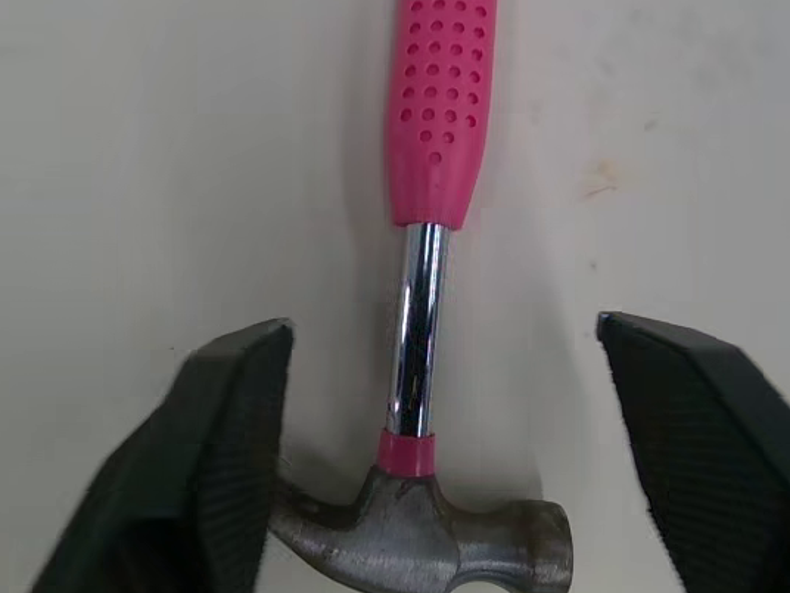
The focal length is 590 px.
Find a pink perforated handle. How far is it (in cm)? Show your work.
Location: (439, 95)
Opposite edges: (393, 69), (492, 79)
Apparent size = √((492 − 393)² + (79 − 69)²) = 100 px
True size ≈ 2.1 cm
Depth = focal length × true size / apparent size = 590 × 2.1 / 100 = 12.4 cm
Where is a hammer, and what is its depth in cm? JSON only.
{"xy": [401, 545], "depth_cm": 10.9}
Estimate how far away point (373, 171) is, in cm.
13.0
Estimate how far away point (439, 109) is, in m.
0.119
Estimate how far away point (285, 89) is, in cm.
13.0
